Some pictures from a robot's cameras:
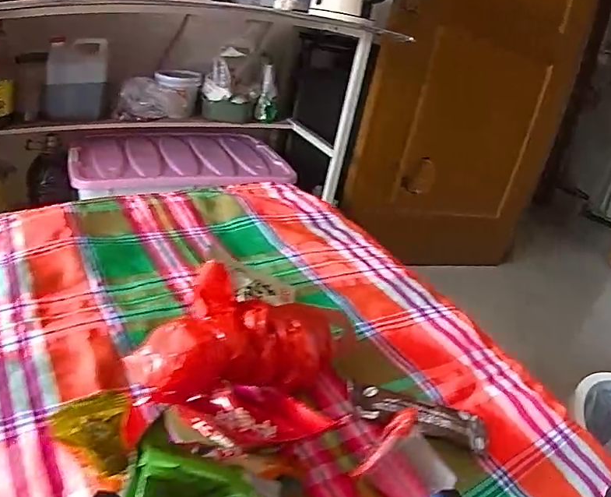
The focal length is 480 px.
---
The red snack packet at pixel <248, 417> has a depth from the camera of 8.3 inches.
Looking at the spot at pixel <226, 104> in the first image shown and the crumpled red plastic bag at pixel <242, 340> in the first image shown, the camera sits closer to the crumpled red plastic bag at pixel <242, 340> in the first image shown.
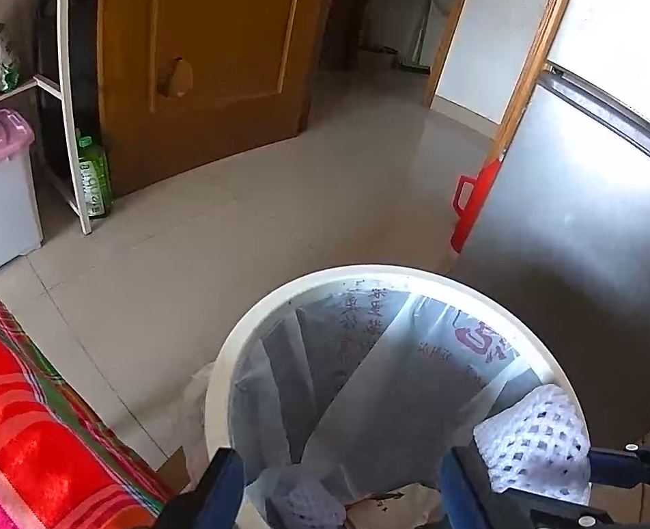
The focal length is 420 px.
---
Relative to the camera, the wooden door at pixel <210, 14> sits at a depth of 39.4 inches.
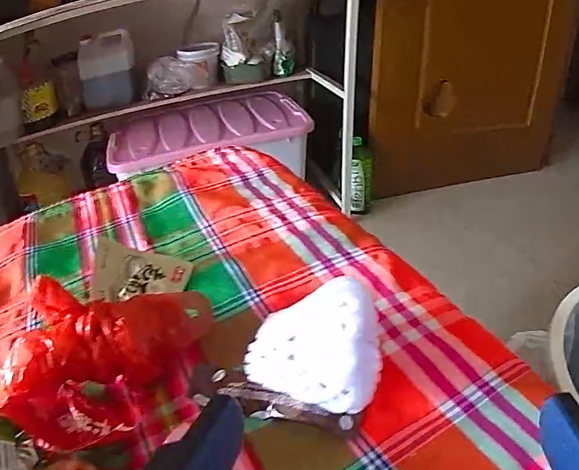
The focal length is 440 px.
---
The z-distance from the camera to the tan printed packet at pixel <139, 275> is 11.6 inches.
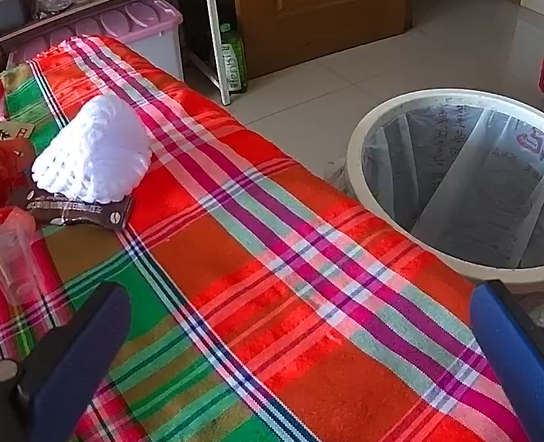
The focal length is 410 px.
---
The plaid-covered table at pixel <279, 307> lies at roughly 7.3 inches from the camera.
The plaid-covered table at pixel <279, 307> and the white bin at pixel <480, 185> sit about 13.1 inches from each other.
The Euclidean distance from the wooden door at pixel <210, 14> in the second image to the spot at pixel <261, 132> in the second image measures 19.6 inches.
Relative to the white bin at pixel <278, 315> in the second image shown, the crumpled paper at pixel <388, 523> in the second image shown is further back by 1.7 inches.
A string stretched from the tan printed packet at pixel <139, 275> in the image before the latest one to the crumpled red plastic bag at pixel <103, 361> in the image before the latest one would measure 3.7 inches.
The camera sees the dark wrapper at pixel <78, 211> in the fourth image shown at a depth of 9.0 inches.
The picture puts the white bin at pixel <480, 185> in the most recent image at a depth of 16.2 inches.
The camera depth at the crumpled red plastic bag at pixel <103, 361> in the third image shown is 8.2 inches.
